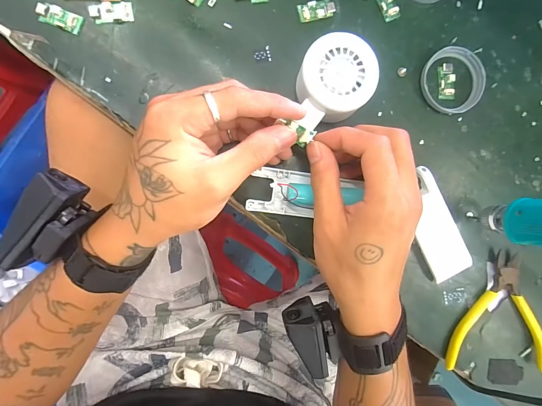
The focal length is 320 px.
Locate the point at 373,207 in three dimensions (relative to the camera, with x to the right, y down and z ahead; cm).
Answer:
(6.8, 0.3, 20.4)

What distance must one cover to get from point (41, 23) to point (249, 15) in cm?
16.3

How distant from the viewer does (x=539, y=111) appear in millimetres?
287

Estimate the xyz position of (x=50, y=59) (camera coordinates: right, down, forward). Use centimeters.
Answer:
(-17.4, -11.5, 27.0)

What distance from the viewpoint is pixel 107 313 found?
27.5 centimetres

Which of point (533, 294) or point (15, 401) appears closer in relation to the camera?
point (15, 401)

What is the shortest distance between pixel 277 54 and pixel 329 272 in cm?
19.0

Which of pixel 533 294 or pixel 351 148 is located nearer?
pixel 351 148

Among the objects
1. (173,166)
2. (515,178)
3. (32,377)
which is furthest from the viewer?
(515,178)

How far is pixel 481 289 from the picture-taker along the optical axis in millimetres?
293

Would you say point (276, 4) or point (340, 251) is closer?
point (340, 251)

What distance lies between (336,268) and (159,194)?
13.0 centimetres

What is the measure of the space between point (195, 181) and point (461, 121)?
25.0 cm

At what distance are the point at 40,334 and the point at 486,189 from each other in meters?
0.39

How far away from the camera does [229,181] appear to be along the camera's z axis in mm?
217

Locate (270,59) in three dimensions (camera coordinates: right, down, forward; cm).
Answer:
(0.0, -12.6, 27.6)

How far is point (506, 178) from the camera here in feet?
0.95

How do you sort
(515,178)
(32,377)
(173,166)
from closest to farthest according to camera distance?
(173,166), (32,377), (515,178)

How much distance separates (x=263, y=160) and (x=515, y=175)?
255mm

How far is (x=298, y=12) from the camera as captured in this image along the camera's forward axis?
27.2 cm

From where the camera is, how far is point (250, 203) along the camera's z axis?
271mm

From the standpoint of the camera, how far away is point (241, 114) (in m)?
0.21

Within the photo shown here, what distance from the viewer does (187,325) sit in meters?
0.44
